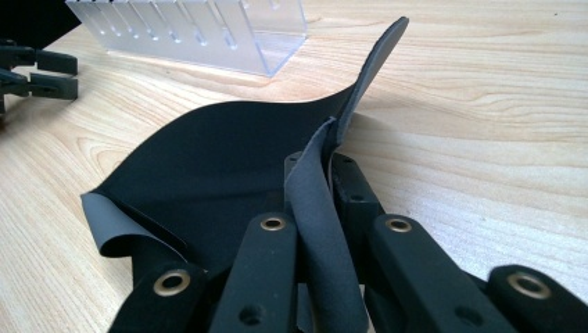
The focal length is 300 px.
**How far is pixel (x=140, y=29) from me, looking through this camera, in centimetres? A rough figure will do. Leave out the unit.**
31

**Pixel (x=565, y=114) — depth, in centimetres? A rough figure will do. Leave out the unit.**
16

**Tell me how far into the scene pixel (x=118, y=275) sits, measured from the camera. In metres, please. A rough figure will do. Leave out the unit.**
0.18

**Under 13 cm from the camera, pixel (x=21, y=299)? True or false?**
false

